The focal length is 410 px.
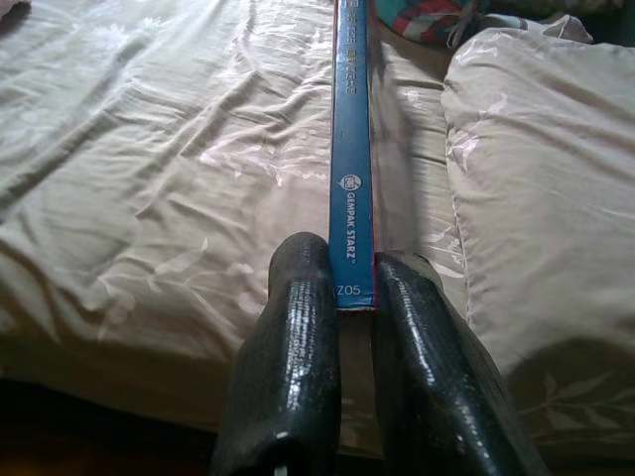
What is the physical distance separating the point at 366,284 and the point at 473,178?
43.2 centimetres

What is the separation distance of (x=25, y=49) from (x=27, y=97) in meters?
0.147

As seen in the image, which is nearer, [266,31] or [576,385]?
[576,385]

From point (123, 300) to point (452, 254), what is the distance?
0.360 meters

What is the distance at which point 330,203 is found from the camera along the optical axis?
0.096 m

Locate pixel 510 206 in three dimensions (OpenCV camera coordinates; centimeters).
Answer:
(19.4, -3.1, 40.2)

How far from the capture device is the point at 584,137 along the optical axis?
0.465 metres

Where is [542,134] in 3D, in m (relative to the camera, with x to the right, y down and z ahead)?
(0.264, -0.122, 0.467)

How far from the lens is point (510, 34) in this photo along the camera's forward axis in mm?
658

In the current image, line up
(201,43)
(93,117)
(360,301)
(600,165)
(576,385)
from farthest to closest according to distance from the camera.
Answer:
(201,43) → (93,117) → (600,165) → (576,385) → (360,301)

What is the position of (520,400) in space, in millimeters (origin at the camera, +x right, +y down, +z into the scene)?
(163, 131, 320)

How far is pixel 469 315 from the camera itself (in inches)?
15.08

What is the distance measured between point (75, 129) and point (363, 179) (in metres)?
0.568

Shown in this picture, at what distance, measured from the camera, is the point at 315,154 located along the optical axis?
573 millimetres

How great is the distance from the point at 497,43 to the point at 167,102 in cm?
53.0

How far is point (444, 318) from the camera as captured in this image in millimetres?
67

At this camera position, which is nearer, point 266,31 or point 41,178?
point 41,178

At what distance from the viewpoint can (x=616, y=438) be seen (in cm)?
34.2

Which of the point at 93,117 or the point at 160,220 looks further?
the point at 93,117

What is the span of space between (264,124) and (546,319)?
0.453 m

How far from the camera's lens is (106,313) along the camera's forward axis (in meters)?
0.397

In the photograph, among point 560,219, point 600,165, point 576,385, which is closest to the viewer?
point 576,385

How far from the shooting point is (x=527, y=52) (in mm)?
610
